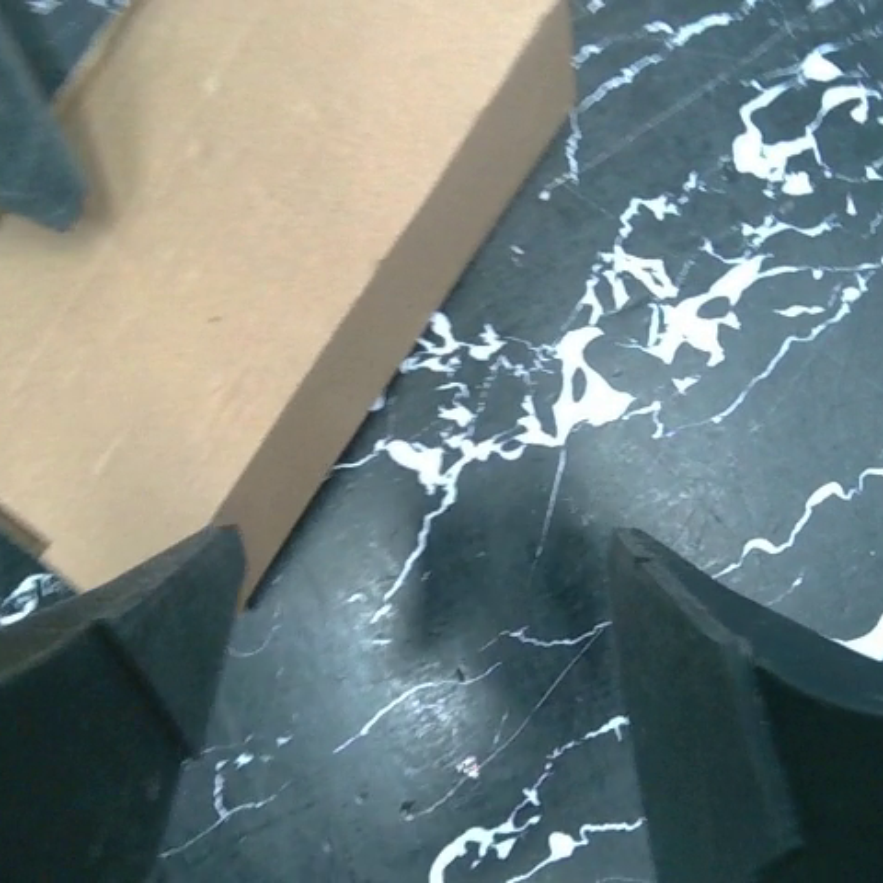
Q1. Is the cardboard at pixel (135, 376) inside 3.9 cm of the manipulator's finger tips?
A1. no

